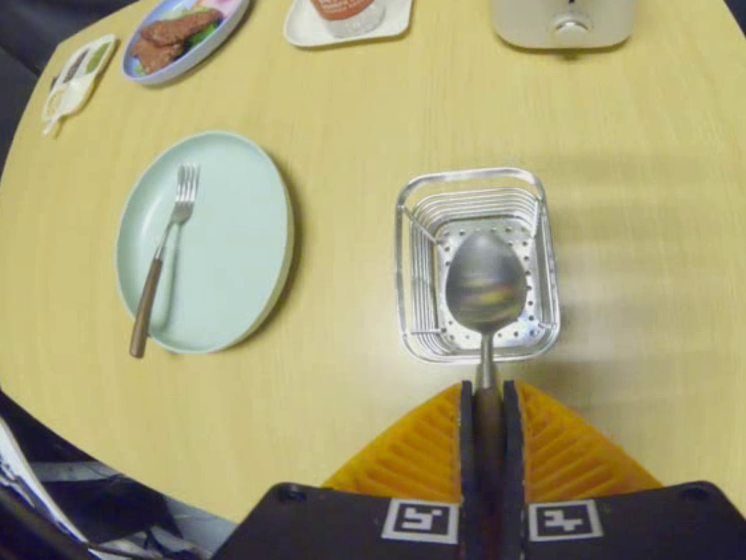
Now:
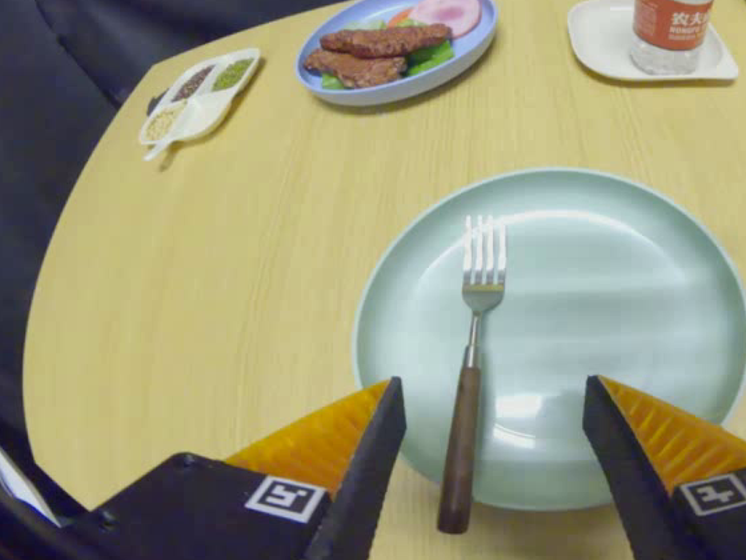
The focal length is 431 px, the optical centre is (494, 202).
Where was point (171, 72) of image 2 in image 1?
[65, 55]
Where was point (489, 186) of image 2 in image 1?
[184, 144]
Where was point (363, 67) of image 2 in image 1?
[155, 55]
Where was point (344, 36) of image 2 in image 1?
[152, 28]
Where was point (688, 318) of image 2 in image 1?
[273, 235]
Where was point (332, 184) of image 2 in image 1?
[132, 143]
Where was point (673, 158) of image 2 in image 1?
[315, 111]
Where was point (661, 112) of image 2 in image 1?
[326, 72]
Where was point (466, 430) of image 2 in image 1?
[149, 291]
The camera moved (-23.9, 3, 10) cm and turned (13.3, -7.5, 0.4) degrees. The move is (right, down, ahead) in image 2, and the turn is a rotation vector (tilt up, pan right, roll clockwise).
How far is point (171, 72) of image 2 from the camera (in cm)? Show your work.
Match in image 1: (65, 55)
Lens distortion: too large to triangulate
Estimated depth ≈ 48.7 cm
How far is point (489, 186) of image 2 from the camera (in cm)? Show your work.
Match in image 1: (184, 144)
Lens distortion: too large to triangulate
Estimated depth ≈ 25.6 cm
